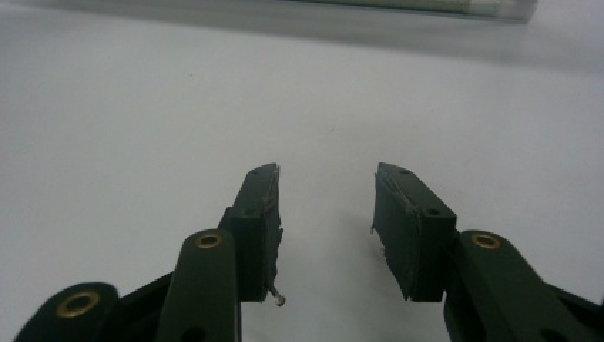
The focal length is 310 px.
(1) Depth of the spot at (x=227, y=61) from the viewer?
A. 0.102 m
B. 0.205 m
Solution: B
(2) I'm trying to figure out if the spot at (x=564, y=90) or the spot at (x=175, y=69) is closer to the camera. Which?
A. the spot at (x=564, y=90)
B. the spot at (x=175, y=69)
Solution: A
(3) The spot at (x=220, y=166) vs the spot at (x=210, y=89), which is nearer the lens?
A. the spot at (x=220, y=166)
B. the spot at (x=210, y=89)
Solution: A
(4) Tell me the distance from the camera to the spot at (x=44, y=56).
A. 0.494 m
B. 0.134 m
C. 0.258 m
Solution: C
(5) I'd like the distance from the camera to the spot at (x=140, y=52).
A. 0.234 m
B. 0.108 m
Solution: A
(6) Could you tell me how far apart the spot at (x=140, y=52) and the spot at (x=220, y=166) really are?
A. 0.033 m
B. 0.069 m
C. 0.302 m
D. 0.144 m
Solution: D
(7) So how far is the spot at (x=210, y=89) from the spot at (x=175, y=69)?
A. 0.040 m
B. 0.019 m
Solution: A
